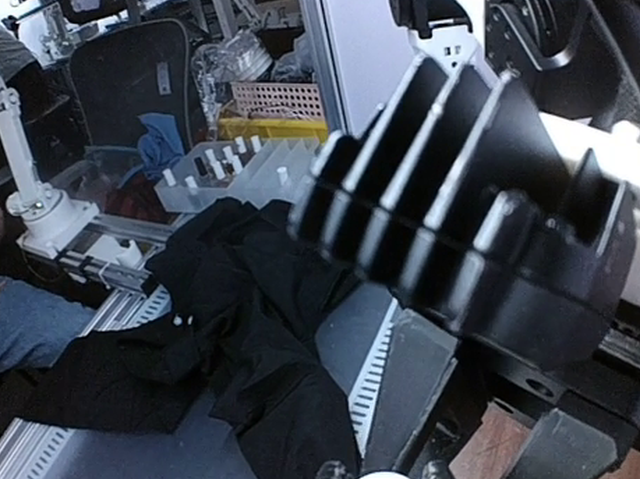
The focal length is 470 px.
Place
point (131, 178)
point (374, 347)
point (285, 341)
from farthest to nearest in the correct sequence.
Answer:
point (131, 178) → point (374, 347) → point (285, 341)

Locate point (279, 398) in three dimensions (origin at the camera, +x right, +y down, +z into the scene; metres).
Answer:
(-0.043, 0.162, 0.466)

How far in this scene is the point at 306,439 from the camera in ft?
1.380

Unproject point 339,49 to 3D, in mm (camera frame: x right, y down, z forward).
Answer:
(25, -287, 676)

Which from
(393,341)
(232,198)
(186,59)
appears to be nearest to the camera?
(393,341)

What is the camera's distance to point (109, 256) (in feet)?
2.627

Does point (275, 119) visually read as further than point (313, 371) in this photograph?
Yes

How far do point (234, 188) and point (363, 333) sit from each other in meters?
0.360

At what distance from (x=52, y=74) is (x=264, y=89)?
2284 millimetres

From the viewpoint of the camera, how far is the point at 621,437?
80 mm

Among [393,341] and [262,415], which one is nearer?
[393,341]

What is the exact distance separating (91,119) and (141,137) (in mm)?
236

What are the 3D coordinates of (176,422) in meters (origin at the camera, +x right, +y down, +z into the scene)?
(-0.177, 0.219, 0.526)

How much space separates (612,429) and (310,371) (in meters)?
0.412

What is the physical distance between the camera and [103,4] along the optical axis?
3.973ft

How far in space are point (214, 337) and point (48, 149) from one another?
2.328 metres

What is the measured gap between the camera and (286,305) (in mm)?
584

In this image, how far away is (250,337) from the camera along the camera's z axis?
529 mm

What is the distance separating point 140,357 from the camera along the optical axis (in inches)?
22.71

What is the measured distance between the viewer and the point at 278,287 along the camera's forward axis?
1.973 feet

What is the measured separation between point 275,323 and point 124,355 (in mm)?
224

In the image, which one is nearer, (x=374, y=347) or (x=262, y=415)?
(x=262, y=415)

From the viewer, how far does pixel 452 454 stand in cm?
14.3
